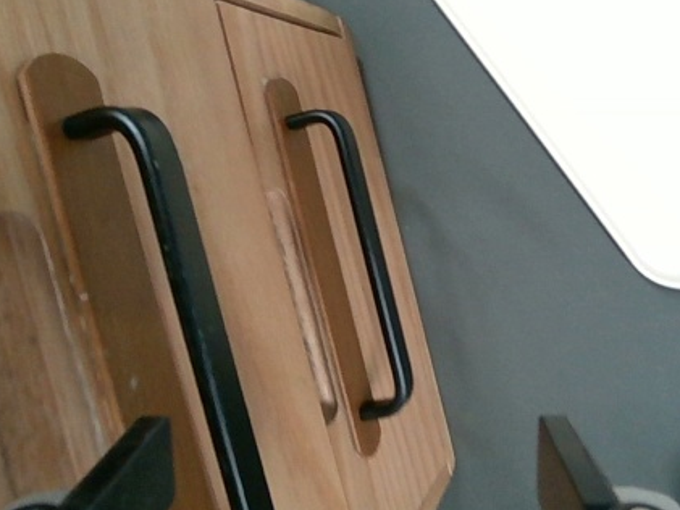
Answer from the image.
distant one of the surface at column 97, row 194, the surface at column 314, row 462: The surface at column 314, row 462
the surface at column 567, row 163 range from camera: 404 mm
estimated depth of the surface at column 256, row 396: 267 mm
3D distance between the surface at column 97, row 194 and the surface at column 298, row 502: 160 mm
